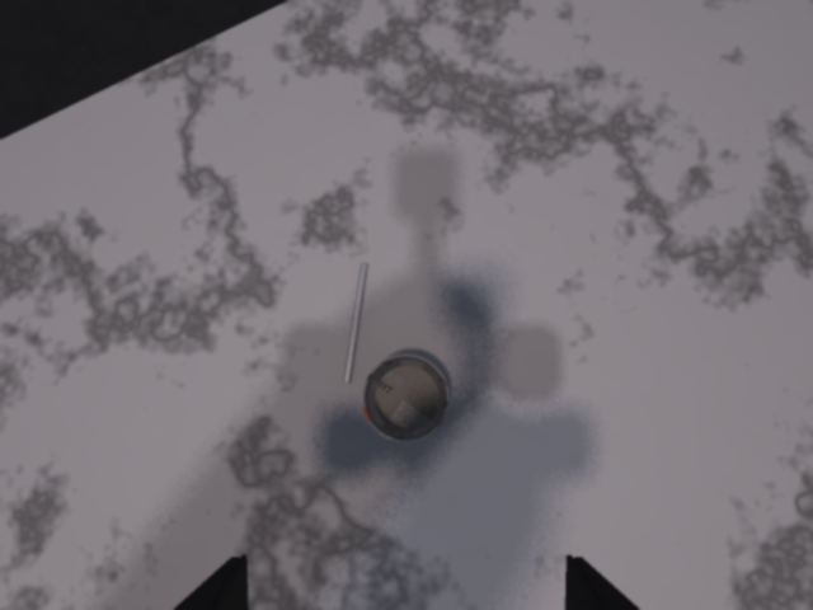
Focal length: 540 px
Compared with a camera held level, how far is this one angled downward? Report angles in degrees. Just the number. 80
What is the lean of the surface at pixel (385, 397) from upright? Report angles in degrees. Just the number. 90
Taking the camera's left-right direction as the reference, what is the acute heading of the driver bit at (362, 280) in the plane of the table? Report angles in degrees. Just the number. 83
